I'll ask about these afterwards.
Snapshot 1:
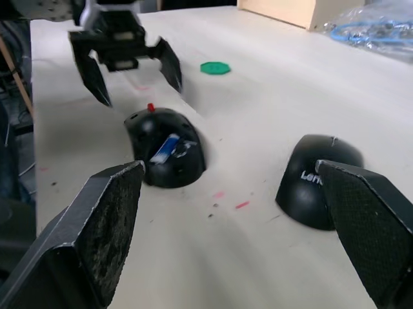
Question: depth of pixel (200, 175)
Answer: About 21.9cm

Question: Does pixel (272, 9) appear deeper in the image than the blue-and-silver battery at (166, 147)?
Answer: Yes

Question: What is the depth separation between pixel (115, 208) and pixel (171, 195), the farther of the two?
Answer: About 12.9cm

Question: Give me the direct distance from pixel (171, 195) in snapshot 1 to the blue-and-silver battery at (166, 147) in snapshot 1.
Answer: About 4.1cm

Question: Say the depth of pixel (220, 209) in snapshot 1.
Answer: About 18.9cm

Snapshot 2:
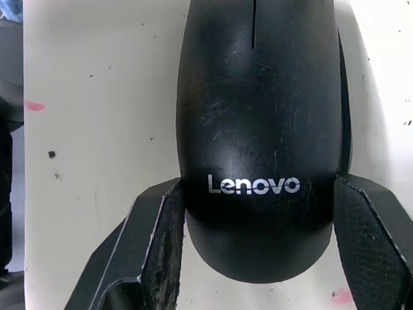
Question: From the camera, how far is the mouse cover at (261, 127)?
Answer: About 8.6cm

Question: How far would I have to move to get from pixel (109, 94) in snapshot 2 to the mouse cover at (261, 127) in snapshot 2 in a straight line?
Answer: About 8.1cm

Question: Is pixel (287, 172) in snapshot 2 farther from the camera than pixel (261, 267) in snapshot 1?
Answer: No

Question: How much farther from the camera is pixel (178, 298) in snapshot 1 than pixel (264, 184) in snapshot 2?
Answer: 5.4cm

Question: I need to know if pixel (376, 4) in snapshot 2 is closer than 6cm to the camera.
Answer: No

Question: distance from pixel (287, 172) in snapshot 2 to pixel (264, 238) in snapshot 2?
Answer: About 1.9cm

